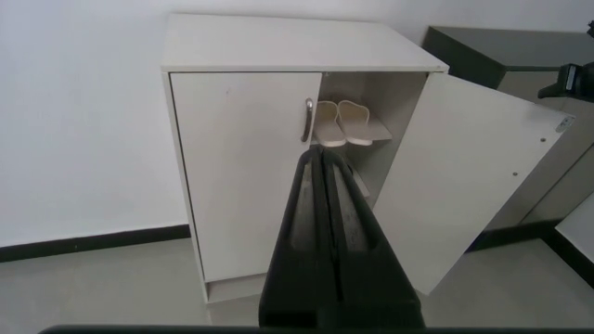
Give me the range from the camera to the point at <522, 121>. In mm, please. Its depth is about 436 millimetres.
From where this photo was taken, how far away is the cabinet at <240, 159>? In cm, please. Estimated at 47 centimetres.
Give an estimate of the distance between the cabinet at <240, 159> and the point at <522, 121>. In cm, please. It comes to 42 centimetres.
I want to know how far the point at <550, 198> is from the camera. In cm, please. I'd estimate 93 centimetres.
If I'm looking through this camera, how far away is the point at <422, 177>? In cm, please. 58 centimetres from the camera.
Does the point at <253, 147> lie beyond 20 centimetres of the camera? yep
